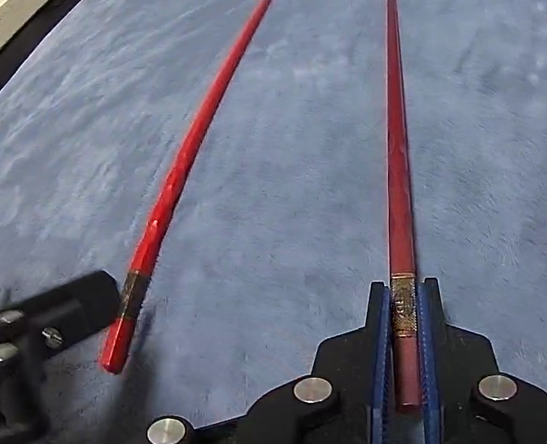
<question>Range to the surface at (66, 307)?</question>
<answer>0.130 meters.</answer>
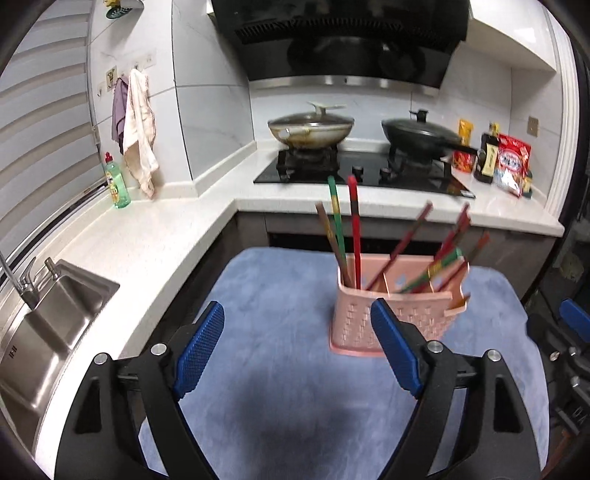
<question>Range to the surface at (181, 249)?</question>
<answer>0.441 meters.</answer>
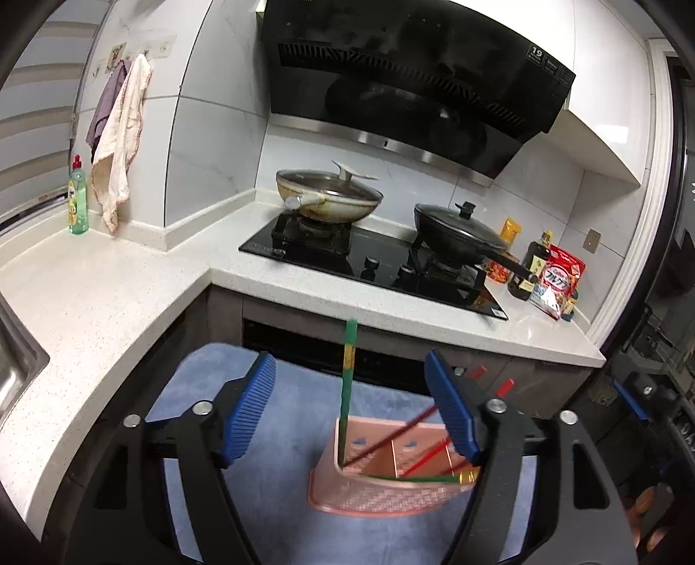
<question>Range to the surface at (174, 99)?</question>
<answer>0.364 meters.</answer>
